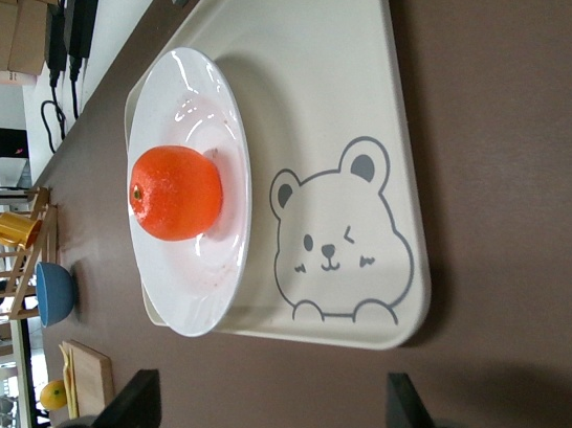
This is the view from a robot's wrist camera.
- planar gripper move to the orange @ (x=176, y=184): left 8 centimetres / up 8 centimetres
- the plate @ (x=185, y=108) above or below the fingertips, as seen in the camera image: above
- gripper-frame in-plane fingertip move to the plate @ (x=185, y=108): left 9 centimetres / up 15 centimetres
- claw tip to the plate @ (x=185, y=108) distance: 27 centimetres
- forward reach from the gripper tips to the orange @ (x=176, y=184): 14 centimetres
